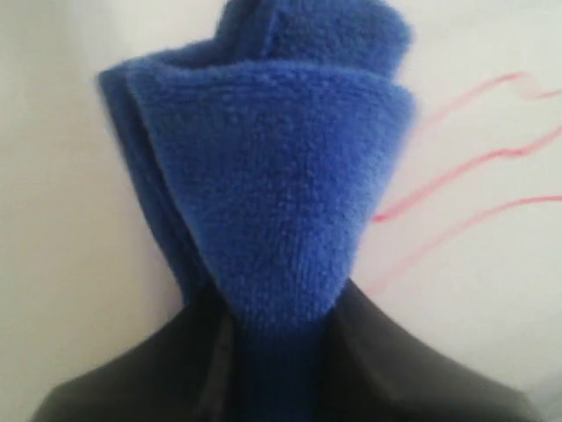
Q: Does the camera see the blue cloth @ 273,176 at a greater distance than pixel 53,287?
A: no
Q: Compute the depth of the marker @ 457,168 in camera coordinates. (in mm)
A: Roughly 166 mm.
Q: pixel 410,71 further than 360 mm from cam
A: no
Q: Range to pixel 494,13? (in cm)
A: 15.8 cm.
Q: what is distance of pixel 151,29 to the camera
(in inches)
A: 5.9 in.
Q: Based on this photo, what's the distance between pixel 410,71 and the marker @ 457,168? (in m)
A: They're about 0.041 m apart.
